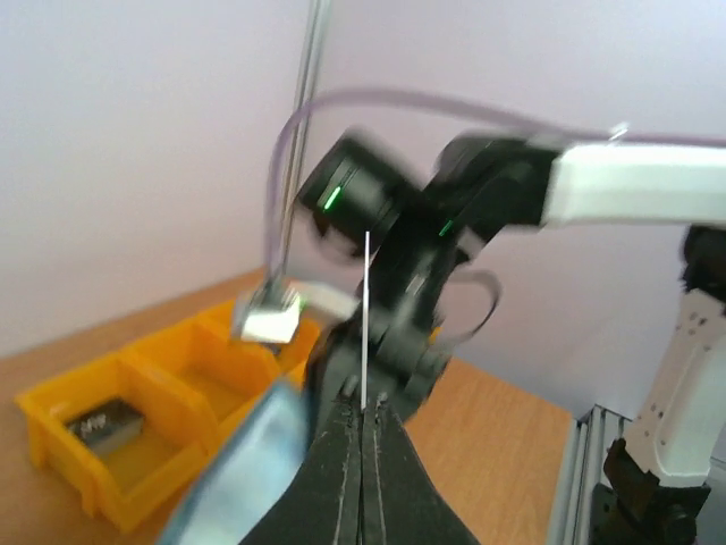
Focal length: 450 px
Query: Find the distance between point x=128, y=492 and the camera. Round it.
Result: 0.41 metres.
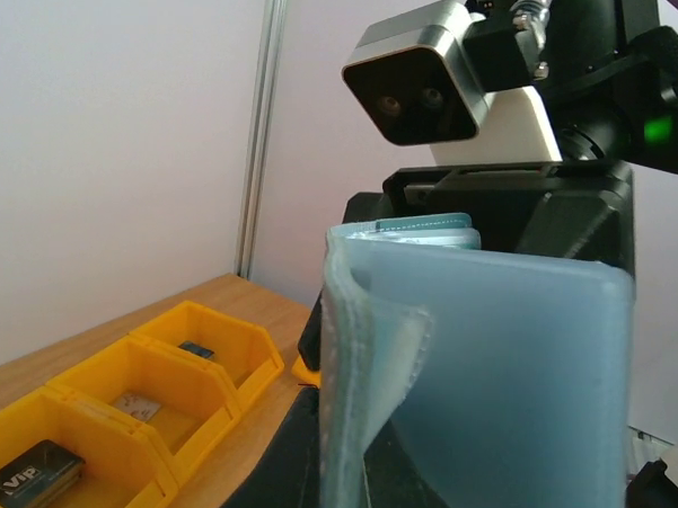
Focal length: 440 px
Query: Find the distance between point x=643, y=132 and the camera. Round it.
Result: 0.22 metres.
